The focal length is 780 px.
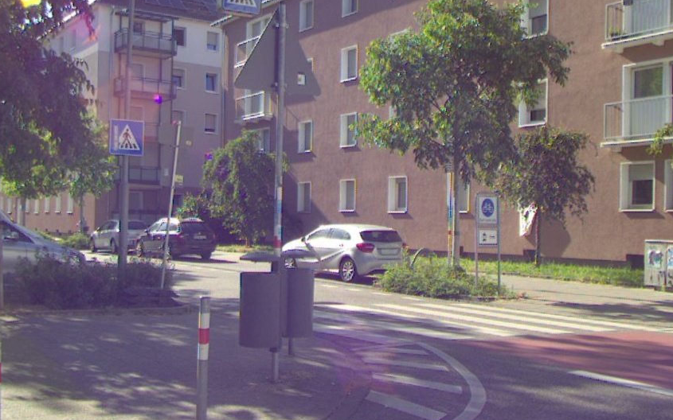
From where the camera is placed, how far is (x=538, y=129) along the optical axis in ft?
72.3

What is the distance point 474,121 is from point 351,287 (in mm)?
4908

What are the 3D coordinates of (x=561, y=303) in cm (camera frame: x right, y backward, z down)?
(408, -1484, 165)

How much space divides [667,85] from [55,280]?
70.9ft

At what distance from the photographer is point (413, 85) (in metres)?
18.7

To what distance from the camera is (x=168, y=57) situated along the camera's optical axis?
5349 centimetres

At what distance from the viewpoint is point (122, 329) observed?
355 inches

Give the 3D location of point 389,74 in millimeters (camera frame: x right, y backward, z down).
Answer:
(1170, -17863, -2933)

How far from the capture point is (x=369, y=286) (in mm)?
16823

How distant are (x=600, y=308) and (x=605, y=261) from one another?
32.1ft

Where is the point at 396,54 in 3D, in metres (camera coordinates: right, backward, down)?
(1.27, -17.44, -3.29)

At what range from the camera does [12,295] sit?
12149 mm

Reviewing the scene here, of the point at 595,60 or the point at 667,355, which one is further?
the point at 595,60

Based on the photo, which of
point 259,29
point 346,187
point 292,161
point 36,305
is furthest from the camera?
point 292,161

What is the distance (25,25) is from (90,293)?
4258 millimetres

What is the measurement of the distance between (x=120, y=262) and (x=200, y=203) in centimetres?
2850

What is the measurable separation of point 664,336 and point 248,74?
6.83 meters

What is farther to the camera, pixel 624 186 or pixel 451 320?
pixel 624 186

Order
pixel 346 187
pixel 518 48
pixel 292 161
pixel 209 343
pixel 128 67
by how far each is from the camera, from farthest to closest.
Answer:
pixel 128 67 → pixel 292 161 → pixel 346 187 → pixel 518 48 → pixel 209 343

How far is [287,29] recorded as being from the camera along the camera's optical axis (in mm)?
6984

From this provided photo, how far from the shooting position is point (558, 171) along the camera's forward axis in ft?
73.3

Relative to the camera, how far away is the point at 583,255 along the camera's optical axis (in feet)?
82.1

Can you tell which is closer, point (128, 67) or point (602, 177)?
point (602, 177)
